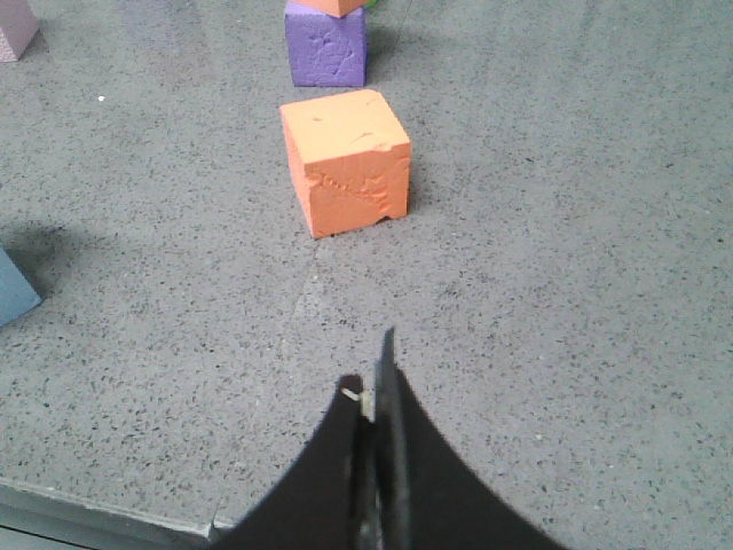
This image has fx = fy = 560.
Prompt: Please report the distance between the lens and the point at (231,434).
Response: The camera is 267 millimeters from the point at (231,434).

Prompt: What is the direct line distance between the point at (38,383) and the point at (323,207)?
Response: Looks like 175 millimeters.

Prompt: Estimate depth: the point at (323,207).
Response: Roughly 333 millimeters from the viewpoint.

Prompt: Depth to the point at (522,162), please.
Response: It's about 396 millimeters away.

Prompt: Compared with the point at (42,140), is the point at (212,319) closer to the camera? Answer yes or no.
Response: yes

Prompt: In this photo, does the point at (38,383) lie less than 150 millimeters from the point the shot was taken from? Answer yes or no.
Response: no

